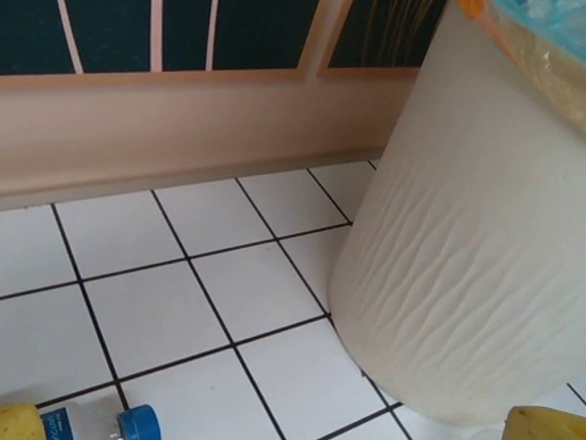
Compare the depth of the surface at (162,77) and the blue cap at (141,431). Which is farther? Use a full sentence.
Between the surface at (162,77) and the blue cap at (141,431), the object deeper in the scene is the surface at (162,77).
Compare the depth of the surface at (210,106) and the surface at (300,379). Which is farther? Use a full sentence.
Between the surface at (210,106) and the surface at (300,379), the object deeper in the scene is the surface at (210,106).
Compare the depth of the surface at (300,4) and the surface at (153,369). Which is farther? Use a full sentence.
Between the surface at (300,4) and the surface at (153,369), the object deeper in the scene is the surface at (300,4).
